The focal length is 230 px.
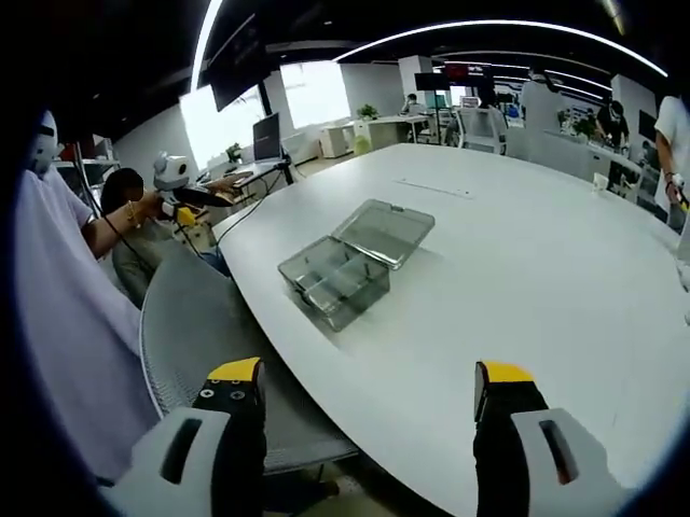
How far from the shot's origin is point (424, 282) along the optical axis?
353 millimetres

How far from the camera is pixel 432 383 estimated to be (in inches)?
8.79

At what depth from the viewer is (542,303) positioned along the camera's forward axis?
0.263 meters

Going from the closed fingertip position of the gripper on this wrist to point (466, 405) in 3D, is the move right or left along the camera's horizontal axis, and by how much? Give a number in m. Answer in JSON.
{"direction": "right", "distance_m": 0.102}

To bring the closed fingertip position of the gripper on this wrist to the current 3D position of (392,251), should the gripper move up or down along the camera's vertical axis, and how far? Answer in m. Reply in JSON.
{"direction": "up", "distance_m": 0.072}

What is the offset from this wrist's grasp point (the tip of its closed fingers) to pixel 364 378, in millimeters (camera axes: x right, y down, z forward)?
(-8, 84, 118)

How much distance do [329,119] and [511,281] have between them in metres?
5.536

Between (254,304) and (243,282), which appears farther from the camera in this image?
(243,282)

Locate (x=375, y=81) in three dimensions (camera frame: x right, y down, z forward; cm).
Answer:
(37.4, -489.5, 470.5)

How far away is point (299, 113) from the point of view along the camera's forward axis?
412.2cm

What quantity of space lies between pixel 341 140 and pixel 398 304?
4.964m

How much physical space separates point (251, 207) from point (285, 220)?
31.3cm

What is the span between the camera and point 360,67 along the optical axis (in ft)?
14.143

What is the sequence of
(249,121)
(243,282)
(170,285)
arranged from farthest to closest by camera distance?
(249,121)
(243,282)
(170,285)

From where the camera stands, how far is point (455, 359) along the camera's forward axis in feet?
0.790

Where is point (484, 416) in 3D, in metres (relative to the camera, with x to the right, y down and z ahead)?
(0.046, 0.058, 0.061)

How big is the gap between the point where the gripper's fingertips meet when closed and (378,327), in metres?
0.179

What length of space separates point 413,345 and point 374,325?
2.47 inches

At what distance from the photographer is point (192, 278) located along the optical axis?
13.10 inches

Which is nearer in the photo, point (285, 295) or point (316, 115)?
point (285, 295)

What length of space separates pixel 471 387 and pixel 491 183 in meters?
0.656

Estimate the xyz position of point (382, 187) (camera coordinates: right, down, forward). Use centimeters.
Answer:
(6.6, -24.1, 71.0)

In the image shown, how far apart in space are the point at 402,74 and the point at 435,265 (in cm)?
693.4

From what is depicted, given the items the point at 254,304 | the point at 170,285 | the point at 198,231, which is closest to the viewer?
the point at 170,285

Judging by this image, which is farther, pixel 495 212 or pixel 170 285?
pixel 495 212

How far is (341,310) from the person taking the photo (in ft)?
0.966

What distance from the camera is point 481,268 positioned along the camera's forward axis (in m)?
0.351
